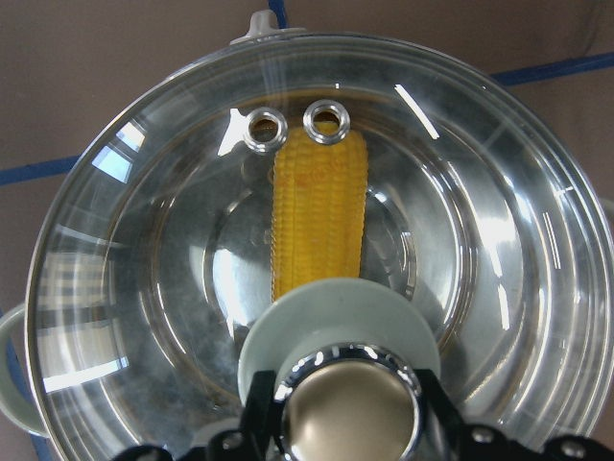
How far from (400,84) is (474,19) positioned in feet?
0.52

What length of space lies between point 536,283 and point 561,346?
0.098 feet

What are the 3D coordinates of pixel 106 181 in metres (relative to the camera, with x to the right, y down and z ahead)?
(-0.084, -0.018, 0.180)

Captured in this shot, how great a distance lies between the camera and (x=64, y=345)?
18.8cm

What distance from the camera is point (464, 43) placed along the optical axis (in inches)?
11.86

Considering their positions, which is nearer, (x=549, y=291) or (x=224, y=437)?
(x=224, y=437)

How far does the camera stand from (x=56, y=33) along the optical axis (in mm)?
286

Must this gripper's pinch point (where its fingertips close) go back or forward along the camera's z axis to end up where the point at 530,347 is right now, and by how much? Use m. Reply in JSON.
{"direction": "forward", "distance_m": 0.056}

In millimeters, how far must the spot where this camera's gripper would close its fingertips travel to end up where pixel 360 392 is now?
31

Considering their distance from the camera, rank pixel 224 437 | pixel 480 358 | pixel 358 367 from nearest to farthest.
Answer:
pixel 224 437 < pixel 358 367 < pixel 480 358

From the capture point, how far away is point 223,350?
0.27m

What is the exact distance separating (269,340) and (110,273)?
0.09 m

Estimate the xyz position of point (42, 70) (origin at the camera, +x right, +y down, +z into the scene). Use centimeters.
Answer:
(-17.7, -10.3, 29.0)

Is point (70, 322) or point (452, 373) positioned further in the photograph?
point (452, 373)

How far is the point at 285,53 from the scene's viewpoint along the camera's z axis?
17.3 cm

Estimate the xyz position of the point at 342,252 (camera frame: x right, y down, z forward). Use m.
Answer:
(0.015, 0.013, 0.229)

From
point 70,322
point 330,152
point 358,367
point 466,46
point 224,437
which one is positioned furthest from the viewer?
point 466,46

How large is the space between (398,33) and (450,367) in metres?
0.22

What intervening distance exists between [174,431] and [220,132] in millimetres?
148

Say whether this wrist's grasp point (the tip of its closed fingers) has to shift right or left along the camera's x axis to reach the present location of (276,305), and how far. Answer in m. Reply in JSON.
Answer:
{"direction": "left", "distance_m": 0.023}

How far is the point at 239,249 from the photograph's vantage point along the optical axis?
0.28 m

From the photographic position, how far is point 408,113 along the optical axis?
0.20 meters

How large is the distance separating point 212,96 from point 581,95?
0.27m

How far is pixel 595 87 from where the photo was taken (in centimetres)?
31.2

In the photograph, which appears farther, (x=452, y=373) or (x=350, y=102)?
(x=452, y=373)

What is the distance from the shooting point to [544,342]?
0.690 feet

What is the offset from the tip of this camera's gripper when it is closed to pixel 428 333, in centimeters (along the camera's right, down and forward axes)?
(3.1, -2.2, 0.0)
